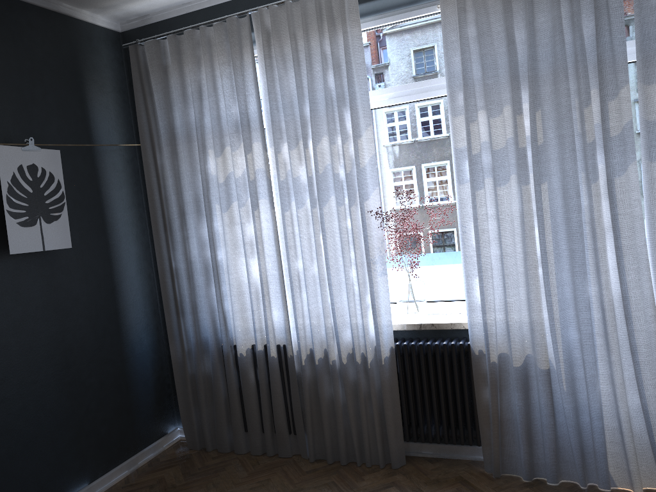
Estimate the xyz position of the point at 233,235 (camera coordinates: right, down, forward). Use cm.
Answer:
(-60, -13, 363)

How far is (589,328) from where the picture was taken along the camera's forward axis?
282 centimetres

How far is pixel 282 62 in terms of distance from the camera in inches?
130

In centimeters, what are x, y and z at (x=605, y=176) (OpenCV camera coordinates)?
(135, -38, 276)

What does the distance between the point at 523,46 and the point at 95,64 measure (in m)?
2.67

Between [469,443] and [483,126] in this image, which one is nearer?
[483,126]

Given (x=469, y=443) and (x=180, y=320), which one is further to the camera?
(x=180, y=320)

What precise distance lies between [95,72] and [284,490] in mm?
2891

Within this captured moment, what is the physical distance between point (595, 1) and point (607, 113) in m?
0.52

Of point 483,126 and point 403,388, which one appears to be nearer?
point 483,126

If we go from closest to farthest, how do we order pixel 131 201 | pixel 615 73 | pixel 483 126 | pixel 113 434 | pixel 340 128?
1. pixel 615 73
2. pixel 483 126
3. pixel 340 128
4. pixel 113 434
5. pixel 131 201

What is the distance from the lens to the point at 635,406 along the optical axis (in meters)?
2.83

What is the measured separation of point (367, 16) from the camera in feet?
11.6

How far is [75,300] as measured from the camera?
3.45 meters

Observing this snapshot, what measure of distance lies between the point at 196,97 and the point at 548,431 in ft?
9.25

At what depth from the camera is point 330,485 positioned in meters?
3.25

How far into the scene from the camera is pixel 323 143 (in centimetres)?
330

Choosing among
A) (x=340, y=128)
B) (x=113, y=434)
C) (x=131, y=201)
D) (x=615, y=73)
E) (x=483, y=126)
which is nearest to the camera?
(x=615, y=73)

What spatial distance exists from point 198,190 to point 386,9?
1627 mm

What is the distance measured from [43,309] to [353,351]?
1801mm

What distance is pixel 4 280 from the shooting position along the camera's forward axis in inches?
119

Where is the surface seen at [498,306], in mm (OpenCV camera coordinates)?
(911, 276, 3043)

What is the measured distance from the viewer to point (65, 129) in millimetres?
3468
